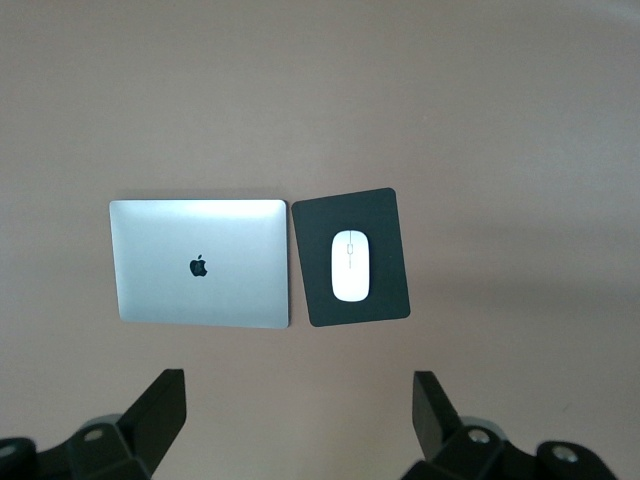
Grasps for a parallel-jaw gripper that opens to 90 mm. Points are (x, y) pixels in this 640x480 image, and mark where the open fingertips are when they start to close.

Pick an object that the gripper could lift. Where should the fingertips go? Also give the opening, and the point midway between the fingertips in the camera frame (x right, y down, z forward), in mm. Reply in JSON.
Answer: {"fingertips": [[327, 264], [374, 265]], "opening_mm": 75, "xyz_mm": [44, 32, 616]}

